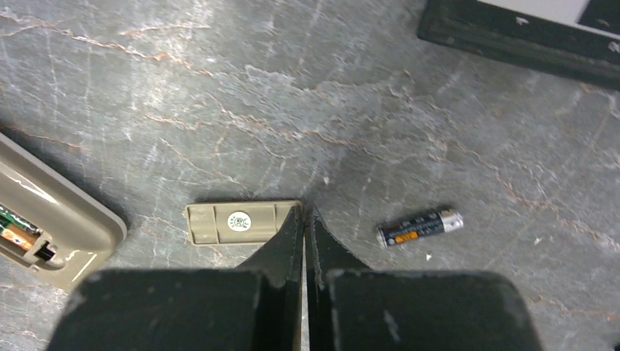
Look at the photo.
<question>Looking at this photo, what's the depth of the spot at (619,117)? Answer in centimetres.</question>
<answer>13.9 cm</answer>
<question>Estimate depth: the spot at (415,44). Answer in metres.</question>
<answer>0.127 m</answer>
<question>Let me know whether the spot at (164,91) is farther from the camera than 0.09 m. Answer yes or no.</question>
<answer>yes</answer>
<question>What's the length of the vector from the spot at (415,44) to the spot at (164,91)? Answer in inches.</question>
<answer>4.2 in</answer>
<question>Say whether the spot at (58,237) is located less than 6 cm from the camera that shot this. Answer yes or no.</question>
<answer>no</answer>
